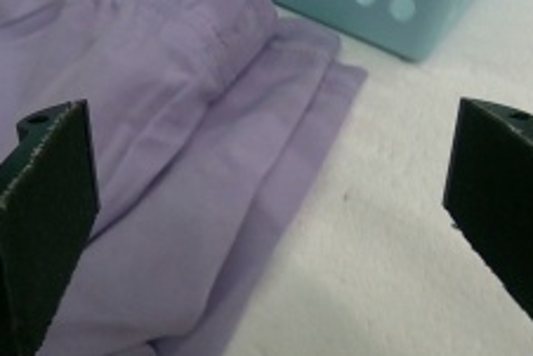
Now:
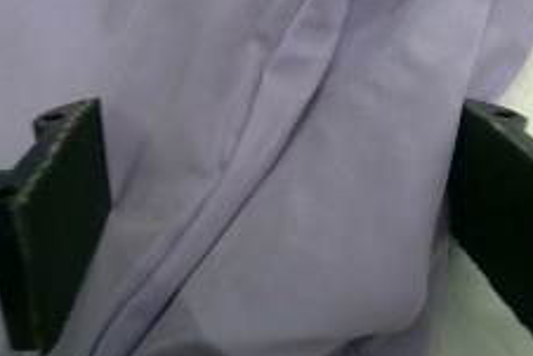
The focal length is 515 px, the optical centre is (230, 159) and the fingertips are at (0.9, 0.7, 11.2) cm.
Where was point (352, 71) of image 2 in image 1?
[188, 157]
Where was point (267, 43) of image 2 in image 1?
[135, 126]
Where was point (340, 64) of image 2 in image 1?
[188, 152]
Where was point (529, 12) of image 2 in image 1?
[322, 137]
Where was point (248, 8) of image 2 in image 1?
[125, 99]
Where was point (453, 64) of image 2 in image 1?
[256, 166]
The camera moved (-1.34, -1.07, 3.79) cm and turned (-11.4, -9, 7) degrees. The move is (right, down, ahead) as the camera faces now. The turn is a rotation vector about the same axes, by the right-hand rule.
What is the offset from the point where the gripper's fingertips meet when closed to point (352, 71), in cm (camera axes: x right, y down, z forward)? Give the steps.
Same point in image 1: (188, 157)
Lens distortion: small
With the camera's turn undone = (188, 157) rotated by (11.4, 9, -7) degrees = (263, 53)
Parallax in x = 263 - 352 = -89 px
Pixels from centre = 263 - 230 = 33 px
Depth = (focal length * move right - pixels from centre * move ahead) / parallax = (515 * (-1.34) - 33 * 3.79) / (-89) = (-690.1 - 125.07) / (-89) = -815.17 / (-89) = 9.2 cm
Right of the camera = (x - centre x) * depth / focal length = (352 - 230) * 9.2 / 515 = 2.2 cm
Down from the camera = (y - centre y) * depth / focal length = (71 - 159) * 9.2 / 515 = -1.6 cm
From the fingertips = (right, down, depth) - fingertips = (2.2, -1.6, 9.2) - (0.9, 0.7, 11.2) = (1.3, -2.3, -2.0) cm
Would closing now pinch that exact spot? no
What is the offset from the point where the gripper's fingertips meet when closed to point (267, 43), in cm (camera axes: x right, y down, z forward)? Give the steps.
Same point in image 1: (135, 126)
Lens distortion: small
With the camera's turn undone = (135, 126) rotated by (11.4, 9, -7) degrees = (206, 29)
Parallax in x = 206 - 267 = -61 px
Pixels from centre = 206 - 230 = -24 px
Depth = (focal length * move right - pixels from centre * move ahead) / parallax = (515 * (-1.34) - (-24) * 3.79) / (-61) = (-690.1 - (-90.96)) / (-61) = -599.14 / (-61) = 9.8 cm
Right of the camera = (x - centre x) * depth / focal length = (267 - 230) * 9.8 / 515 = 0.7 cm
Down from the camera = (y - centre y) * depth / focal length = (43 - 159) * 9.8 / 515 = -2.2 cm
From the fingertips = (right, down, depth) - fingertips = (0.7, -2.2, 9.8) - (0.9, 0.7, 11.2) = (-0.2, -2.9, -1.4) cm
Would closing now pinch that exact spot? no
